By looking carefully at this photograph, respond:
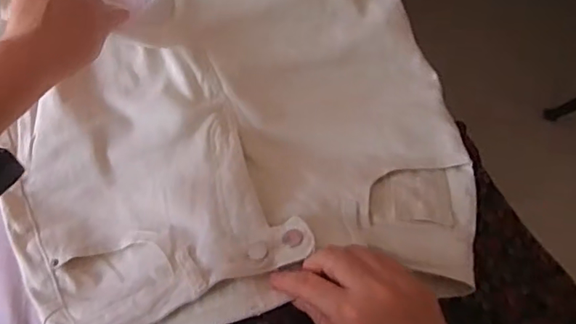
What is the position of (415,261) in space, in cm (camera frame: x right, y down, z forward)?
(10.2, 8.1, 46.8)

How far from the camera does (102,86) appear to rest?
522 mm

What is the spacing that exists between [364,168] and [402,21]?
0.602ft

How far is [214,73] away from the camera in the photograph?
1.730 feet

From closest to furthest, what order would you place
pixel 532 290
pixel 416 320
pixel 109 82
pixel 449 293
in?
pixel 416 320, pixel 449 293, pixel 109 82, pixel 532 290

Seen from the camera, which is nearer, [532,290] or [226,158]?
[226,158]

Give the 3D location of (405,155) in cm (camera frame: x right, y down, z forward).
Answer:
(10.7, -0.8, 51.5)

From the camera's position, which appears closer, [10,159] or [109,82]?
[10,159]

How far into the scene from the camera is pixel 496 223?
1.906ft

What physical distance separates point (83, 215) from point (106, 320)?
0.414 ft

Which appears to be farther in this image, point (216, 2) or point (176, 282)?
point (216, 2)

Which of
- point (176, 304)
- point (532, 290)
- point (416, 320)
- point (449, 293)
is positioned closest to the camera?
point (416, 320)

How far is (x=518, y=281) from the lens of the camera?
58.2 cm

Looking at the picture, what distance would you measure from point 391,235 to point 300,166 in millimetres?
98

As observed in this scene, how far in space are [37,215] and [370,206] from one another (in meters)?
0.32

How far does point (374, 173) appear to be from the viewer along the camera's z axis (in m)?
0.49

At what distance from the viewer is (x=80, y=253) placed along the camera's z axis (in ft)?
1.54

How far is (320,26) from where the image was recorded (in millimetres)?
554

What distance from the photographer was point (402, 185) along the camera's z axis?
494 mm

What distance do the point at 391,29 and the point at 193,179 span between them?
267 millimetres

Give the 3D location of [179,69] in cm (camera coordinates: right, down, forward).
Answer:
(-11.6, -9.9, 53.2)

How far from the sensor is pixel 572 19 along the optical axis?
5.762 feet

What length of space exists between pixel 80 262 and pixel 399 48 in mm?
394
